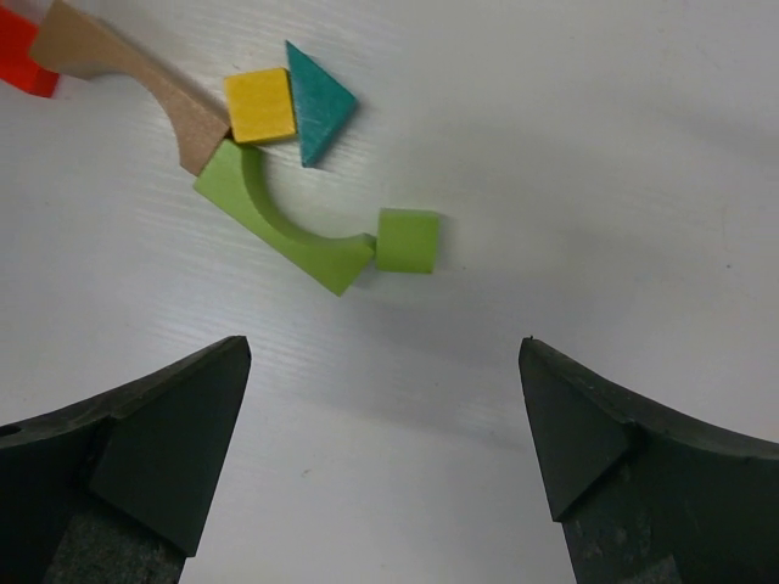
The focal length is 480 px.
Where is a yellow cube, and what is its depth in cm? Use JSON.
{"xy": [258, 94], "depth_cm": 18.1}
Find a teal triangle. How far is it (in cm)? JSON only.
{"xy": [325, 104], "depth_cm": 18.2}
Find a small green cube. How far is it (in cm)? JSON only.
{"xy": [407, 242], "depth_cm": 19.6}
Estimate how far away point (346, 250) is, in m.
0.197
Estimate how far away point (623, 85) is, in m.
0.205
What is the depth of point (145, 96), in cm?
20.3
